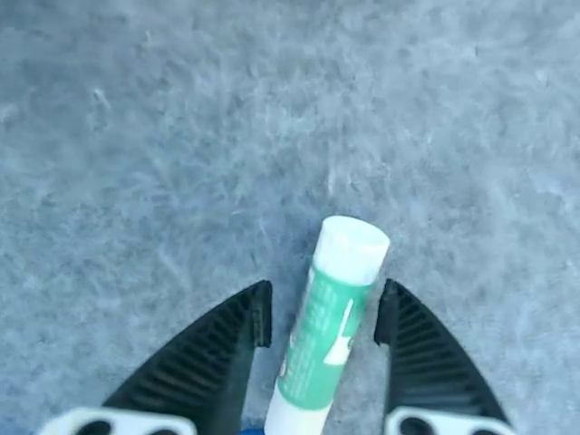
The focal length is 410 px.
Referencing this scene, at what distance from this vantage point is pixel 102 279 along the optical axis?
0.137m

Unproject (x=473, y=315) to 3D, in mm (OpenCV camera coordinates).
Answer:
(57, 33, 136)

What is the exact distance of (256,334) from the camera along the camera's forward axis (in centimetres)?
11.4

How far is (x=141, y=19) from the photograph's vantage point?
0.110 m

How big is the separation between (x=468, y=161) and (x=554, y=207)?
0.099ft

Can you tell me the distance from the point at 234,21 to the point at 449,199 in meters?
0.079

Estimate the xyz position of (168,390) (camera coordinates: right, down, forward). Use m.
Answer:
(-0.027, 0.035, 0.083)

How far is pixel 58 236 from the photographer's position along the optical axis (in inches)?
5.20

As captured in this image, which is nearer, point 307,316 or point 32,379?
point 307,316

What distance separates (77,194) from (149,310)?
0.147ft

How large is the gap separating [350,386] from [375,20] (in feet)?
0.394

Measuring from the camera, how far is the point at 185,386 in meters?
0.085

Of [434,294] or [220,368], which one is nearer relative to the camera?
[220,368]

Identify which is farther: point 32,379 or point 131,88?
point 32,379

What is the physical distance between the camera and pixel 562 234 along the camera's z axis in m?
0.125

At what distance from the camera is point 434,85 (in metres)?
0.112

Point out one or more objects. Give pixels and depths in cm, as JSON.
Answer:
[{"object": "glue stick", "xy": [330, 326], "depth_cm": 11.8}]

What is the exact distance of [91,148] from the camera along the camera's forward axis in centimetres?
12.2
